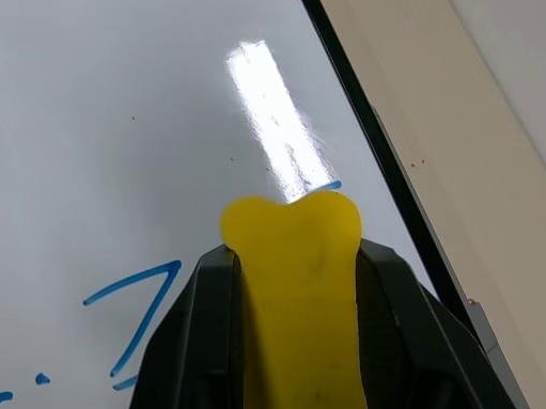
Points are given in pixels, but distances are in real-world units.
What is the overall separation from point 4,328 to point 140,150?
0.212 feet

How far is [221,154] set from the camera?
12.3 cm

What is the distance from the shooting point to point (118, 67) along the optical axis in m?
0.129

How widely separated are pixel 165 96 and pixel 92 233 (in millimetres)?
46

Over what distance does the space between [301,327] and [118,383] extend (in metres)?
0.061

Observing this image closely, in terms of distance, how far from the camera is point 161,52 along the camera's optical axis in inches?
5.09

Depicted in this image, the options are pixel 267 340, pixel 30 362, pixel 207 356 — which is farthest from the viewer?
pixel 30 362

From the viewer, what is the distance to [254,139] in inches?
4.86

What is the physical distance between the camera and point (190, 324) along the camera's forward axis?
2.63 inches

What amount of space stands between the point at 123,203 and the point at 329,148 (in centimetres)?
6.2

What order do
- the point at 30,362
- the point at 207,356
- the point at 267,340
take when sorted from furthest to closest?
the point at 30,362, the point at 267,340, the point at 207,356

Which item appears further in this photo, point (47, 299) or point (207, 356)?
point (47, 299)

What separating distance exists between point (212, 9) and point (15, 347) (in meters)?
0.116

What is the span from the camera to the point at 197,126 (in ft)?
0.409

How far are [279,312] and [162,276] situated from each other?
1.79 inches

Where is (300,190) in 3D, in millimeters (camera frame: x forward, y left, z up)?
(120, -8, 4)

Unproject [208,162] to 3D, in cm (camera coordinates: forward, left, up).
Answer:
(12.2, 1.9, 1.2)

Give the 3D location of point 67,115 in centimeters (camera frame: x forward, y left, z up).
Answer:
(12.7, 6.3, 2.7)

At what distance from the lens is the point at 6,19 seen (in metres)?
0.134

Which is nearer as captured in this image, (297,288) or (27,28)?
(297,288)

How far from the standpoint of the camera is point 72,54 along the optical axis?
0.130 metres

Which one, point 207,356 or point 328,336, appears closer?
point 207,356

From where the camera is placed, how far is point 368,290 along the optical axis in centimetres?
8.1
